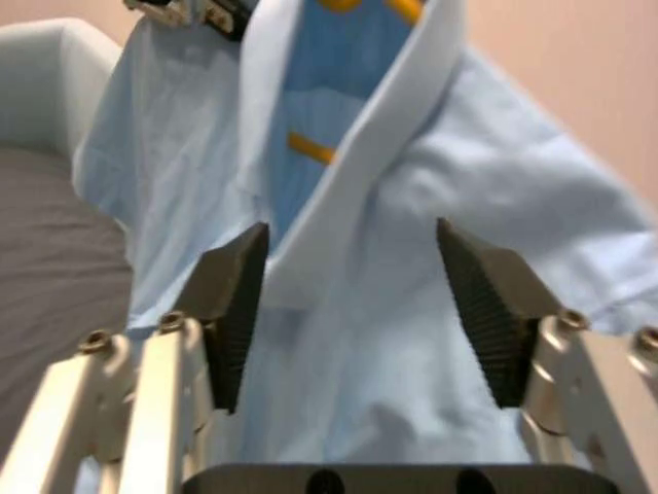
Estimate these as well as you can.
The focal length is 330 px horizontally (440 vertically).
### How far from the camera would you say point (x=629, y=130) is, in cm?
That's 52.7 cm.

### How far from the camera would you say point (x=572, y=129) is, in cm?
That's 56.2 cm.

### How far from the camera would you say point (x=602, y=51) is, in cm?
That's 52.8 cm.

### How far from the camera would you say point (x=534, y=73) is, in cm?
That's 57.6 cm.

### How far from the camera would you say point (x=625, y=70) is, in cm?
That's 51.9 cm.

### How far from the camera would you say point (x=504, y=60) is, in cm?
That's 59.3 cm.

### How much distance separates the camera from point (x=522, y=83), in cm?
About 58.6 cm from the camera.

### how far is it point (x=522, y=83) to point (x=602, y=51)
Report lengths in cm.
Best guess: 11.1 cm.

